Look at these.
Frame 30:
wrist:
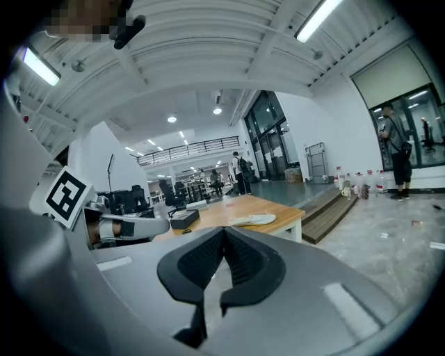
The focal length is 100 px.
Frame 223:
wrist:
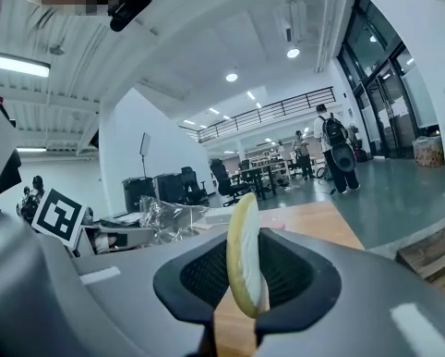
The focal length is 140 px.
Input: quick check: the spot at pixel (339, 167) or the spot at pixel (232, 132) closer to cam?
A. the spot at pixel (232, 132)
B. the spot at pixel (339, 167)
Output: B.
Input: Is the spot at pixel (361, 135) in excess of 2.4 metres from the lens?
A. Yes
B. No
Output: A.
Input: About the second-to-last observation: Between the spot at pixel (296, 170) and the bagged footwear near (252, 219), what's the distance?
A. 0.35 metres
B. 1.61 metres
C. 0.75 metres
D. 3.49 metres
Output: D.
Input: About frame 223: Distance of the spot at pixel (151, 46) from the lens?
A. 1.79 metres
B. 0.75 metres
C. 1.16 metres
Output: C.
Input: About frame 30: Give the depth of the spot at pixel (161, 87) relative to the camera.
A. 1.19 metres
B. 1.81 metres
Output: A.
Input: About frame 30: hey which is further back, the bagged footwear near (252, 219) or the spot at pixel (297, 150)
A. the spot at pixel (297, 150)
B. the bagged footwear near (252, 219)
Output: A.
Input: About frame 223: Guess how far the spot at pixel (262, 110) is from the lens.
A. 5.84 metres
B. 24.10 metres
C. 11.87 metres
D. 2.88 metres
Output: A.
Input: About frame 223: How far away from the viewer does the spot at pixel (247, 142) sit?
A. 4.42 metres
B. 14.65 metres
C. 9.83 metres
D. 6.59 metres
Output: D.
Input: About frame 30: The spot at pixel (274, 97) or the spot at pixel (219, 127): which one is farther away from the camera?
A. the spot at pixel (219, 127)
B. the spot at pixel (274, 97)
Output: A.
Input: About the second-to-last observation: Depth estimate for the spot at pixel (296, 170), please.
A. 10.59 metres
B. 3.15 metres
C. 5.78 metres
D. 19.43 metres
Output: B.
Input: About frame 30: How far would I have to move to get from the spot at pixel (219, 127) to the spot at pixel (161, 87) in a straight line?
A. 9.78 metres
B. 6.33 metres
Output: B.
